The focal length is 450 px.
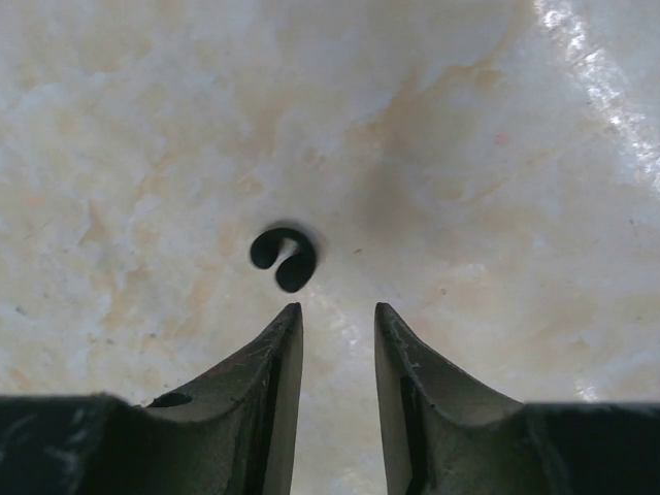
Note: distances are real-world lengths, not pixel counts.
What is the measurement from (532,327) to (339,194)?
90 mm

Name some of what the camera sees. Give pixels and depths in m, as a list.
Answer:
- black earbud [283, 259]: 0.185 m

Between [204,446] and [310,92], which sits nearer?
[204,446]

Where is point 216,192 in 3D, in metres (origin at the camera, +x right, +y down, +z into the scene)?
(-0.046, -0.022, 0.182)

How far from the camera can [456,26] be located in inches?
5.24

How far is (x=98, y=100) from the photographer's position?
0.180m

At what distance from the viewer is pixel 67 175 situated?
0.658 ft

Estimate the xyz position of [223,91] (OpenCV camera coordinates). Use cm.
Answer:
(-3.8, -5.7, 16.3)

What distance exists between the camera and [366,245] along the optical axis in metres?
0.173

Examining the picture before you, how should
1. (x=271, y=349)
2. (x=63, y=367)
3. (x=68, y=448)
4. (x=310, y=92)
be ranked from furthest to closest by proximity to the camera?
(x=63, y=367)
(x=310, y=92)
(x=271, y=349)
(x=68, y=448)

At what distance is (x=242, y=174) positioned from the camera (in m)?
0.175

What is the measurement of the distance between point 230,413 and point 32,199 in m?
0.199

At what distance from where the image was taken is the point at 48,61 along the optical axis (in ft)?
0.587

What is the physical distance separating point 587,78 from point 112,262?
0.678 feet

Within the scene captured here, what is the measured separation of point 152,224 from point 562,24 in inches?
6.74

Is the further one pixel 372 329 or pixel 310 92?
pixel 372 329

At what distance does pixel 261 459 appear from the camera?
7.0cm

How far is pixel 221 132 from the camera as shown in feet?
0.559
